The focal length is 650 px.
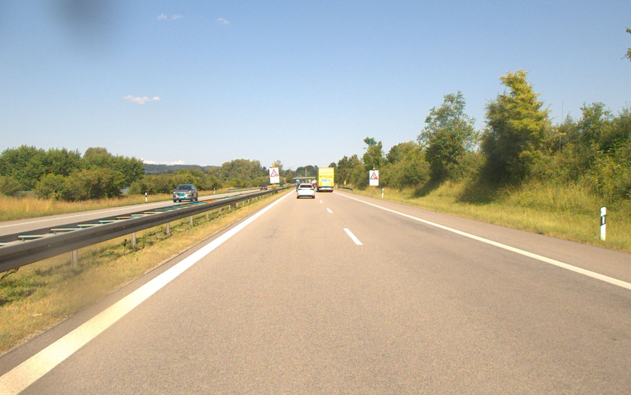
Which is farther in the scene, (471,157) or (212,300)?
(471,157)

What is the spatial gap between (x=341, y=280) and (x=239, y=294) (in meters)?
1.93

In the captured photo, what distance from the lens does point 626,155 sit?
87.9 feet

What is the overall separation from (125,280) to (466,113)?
5011cm

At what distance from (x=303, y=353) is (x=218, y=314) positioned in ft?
6.28

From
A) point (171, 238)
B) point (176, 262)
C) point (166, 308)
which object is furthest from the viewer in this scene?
point (171, 238)

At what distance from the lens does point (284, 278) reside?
10.5 meters

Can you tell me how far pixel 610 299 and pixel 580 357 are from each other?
3.34 metres

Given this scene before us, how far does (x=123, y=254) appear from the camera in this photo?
1346 centimetres

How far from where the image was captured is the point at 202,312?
771 centimetres

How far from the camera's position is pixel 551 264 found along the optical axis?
1260 cm

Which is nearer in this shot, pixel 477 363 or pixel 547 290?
pixel 477 363

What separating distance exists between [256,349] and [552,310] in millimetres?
3958

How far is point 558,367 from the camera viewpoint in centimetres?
554

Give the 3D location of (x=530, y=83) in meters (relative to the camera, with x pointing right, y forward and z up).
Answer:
(11.50, 34.78, 5.83)

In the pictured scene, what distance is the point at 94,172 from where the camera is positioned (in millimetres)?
78975

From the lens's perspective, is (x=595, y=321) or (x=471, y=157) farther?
(x=471, y=157)

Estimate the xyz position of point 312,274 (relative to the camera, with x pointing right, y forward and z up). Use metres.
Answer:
(-0.05, 10.98, -1.23)

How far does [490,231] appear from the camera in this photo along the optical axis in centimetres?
2096

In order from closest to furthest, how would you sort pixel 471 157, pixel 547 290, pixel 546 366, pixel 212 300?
pixel 546 366
pixel 212 300
pixel 547 290
pixel 471 157

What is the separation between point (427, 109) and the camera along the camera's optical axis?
57748mm

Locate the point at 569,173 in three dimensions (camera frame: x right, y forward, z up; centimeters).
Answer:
(1225, 3138, 112)

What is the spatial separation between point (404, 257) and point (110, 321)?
754 cm
